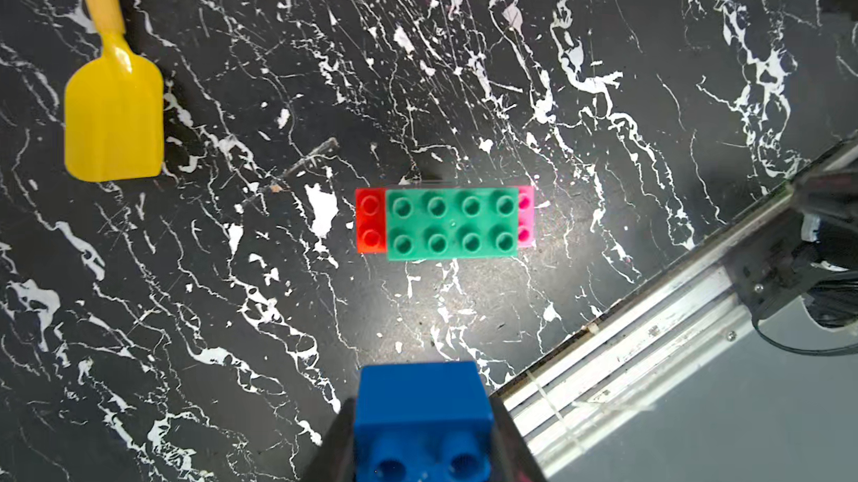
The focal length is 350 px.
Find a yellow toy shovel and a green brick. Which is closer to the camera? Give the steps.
Yellow toy shovel: pixel (113, 145), depth: about 25.4 cm
Green brick: pixel (443, 223), depth: about 16.1 cm
Depths: 16.1 < 25.4
Closer: green brick
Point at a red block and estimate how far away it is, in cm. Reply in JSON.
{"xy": [370, 197], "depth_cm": 17.9}
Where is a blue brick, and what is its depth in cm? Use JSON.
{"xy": [422, 407], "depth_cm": 8.1}
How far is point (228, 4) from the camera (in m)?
0.27
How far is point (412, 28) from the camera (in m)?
0.28
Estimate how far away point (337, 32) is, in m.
0.27
